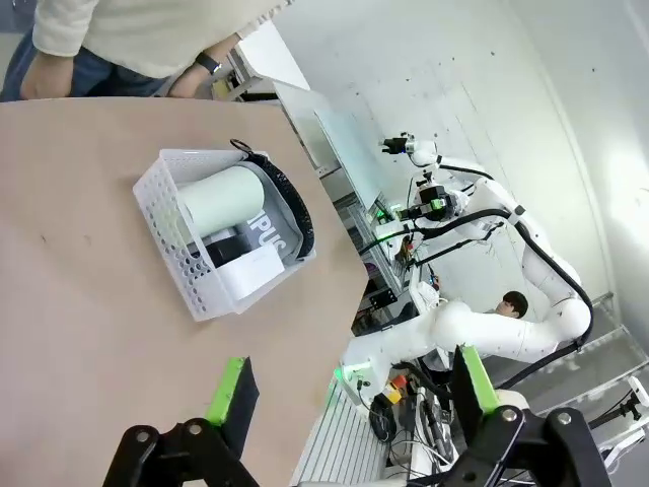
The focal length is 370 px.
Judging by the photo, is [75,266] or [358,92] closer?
[75,266]

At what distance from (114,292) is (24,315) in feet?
0.37

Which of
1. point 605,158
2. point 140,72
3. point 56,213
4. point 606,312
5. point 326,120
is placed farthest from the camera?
point 606,312

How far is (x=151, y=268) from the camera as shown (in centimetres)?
40.9

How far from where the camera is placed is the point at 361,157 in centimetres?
232.6

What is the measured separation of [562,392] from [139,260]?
389.0 cm

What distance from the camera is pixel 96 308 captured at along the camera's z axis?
32.0 centimetres

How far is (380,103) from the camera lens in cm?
322.6

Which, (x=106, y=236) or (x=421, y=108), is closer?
(x=106, y=236)

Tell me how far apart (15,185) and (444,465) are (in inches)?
53.79

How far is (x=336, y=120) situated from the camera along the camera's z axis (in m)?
2.14

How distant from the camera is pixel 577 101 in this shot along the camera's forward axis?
2561 mm

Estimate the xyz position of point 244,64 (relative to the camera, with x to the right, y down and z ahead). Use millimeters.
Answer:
(-251, -574, 1025)

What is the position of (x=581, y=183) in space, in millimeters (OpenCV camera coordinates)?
(2561, -663, 3016)

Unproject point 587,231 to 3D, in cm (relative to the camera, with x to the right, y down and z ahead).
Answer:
(278.5, -18.6, 321.4)

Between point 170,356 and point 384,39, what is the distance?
331.4cm

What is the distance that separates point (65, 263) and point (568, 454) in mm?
402

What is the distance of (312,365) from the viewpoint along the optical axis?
2.104 ft

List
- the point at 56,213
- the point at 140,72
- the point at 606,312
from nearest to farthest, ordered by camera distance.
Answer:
the point at 56,213 → the point at 140,72 → the point at 606,312

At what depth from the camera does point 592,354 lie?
306.9 centimetres

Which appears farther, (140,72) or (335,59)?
(335,59)

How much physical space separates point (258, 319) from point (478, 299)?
3611mm

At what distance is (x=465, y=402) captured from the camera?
0.368ft
